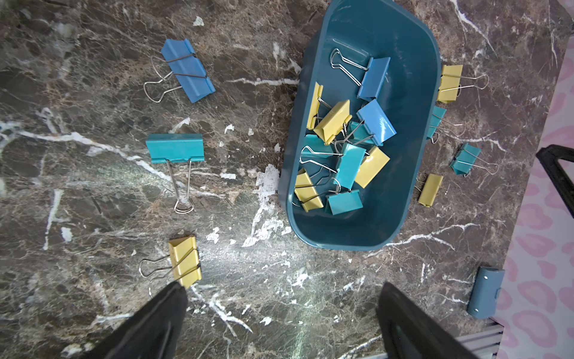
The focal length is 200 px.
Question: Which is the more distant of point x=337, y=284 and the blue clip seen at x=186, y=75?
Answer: point x=337, y=284

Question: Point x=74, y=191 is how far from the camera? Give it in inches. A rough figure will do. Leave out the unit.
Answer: 7

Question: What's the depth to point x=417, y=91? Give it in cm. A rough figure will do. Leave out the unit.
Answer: 25

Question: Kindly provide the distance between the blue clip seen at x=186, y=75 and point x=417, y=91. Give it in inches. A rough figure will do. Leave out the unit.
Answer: 11

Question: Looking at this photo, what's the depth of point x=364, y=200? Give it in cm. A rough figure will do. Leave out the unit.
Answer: 29

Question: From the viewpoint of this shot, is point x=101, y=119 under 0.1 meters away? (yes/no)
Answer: No

